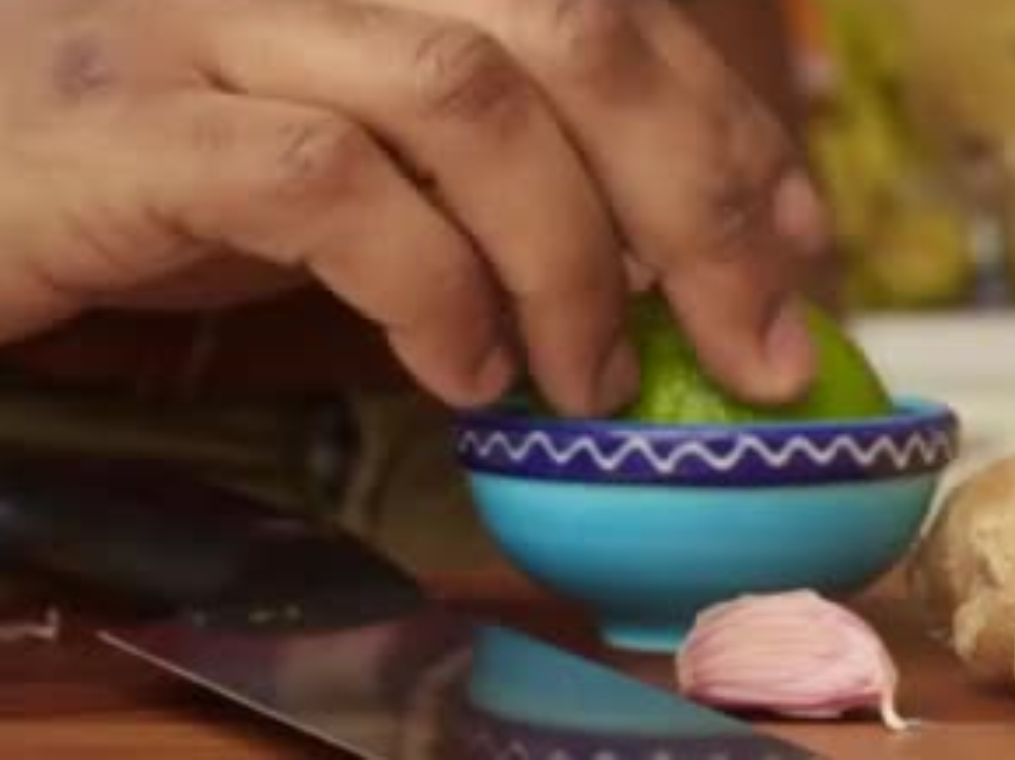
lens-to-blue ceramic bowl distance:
840 mm
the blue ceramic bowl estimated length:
79 mm
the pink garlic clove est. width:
20 mm
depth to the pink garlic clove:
798 mm
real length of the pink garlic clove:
35 mm
